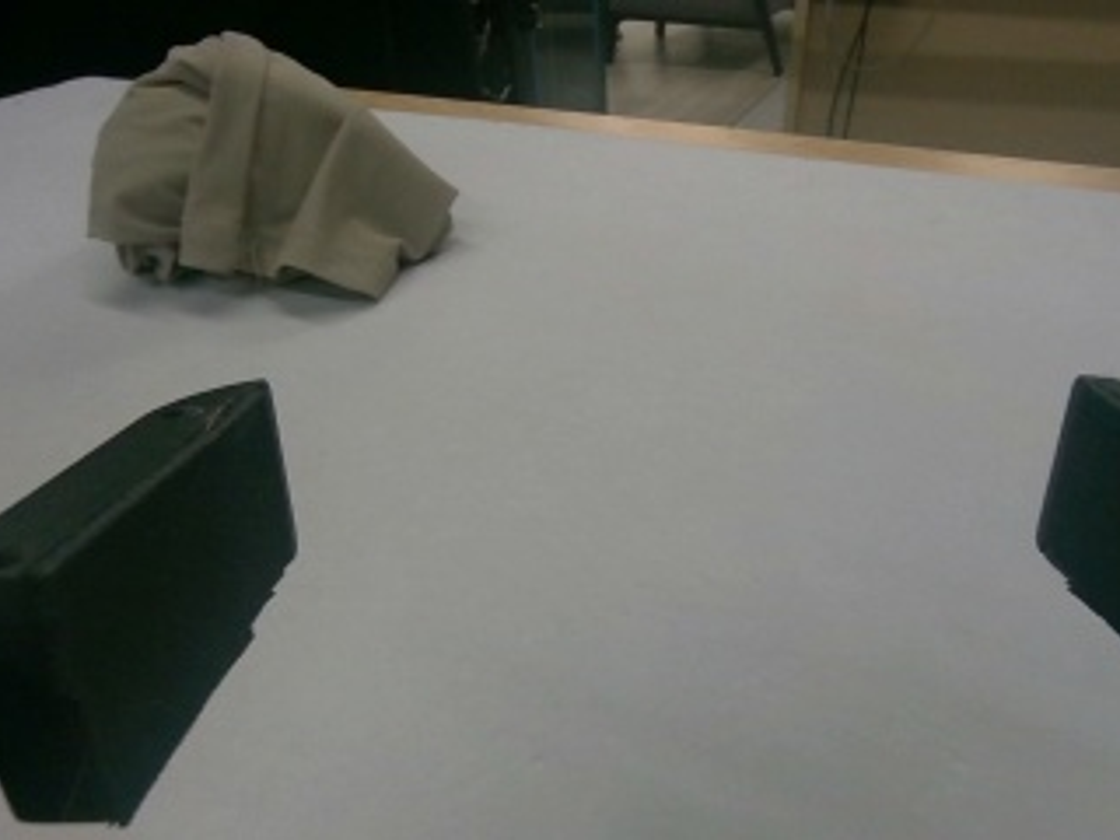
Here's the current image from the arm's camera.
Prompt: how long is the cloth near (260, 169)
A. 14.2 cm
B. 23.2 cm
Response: A

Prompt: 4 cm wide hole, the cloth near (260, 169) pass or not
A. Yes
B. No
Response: B

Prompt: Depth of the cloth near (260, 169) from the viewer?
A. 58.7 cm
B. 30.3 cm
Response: B

